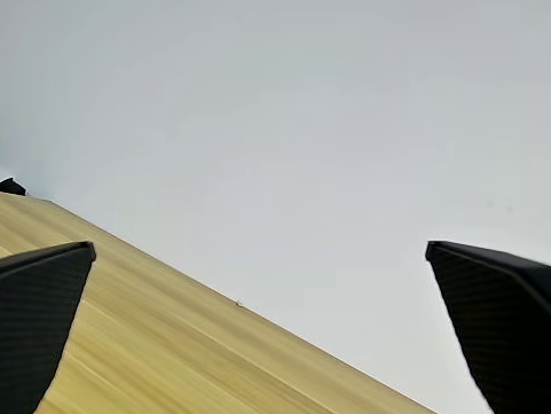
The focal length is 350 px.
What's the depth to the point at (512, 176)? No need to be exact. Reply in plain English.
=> Approximately 69 centimeters.
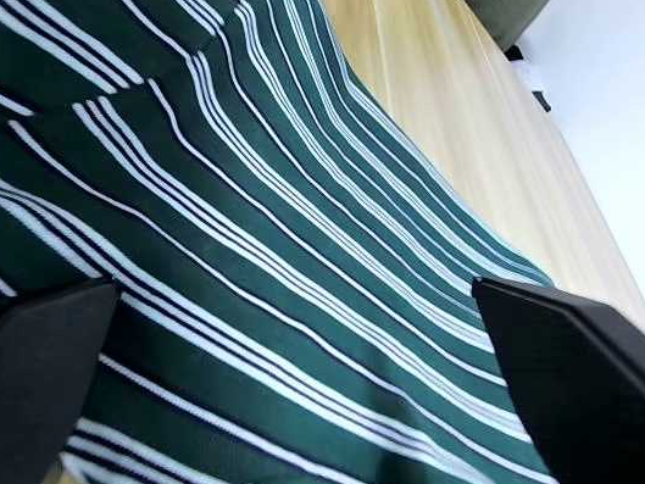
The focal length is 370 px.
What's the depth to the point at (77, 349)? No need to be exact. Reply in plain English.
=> Approximately 7 centimeters.
